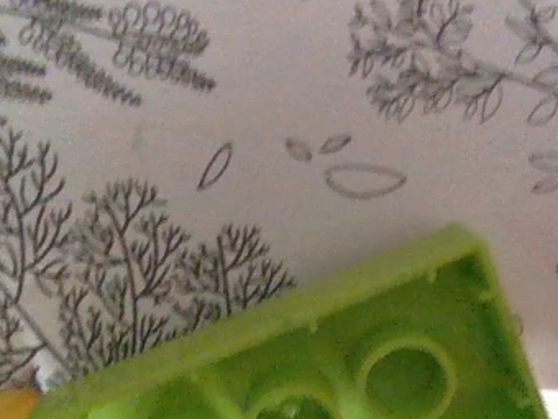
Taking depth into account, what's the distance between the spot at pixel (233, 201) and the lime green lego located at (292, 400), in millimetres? approximately 30 millimetres
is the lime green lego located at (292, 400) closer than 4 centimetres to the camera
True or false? false
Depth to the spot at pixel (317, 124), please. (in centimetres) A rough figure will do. approximately 9 centimetres
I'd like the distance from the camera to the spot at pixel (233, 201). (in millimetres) approximately 91 millimetres
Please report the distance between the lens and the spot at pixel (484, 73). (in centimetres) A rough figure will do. approximately 9 centimetres
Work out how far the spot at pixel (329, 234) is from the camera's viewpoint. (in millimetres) approximately 93 millimetres
